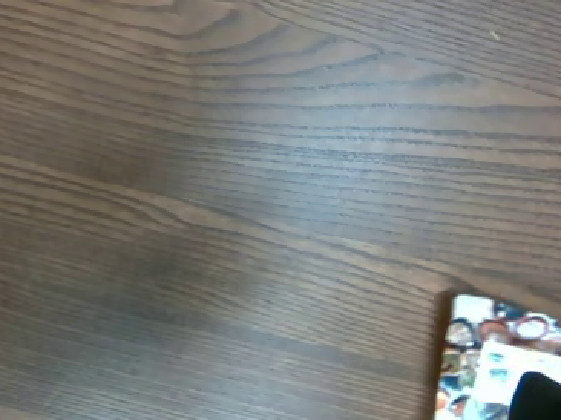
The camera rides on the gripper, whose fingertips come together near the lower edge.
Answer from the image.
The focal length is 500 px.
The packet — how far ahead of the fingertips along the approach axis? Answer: The approach depth from the fingertips to the packet is about 19.6 centimeters.
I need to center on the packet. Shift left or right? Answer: Aligning the TCP with the packet requires a shift to the right.
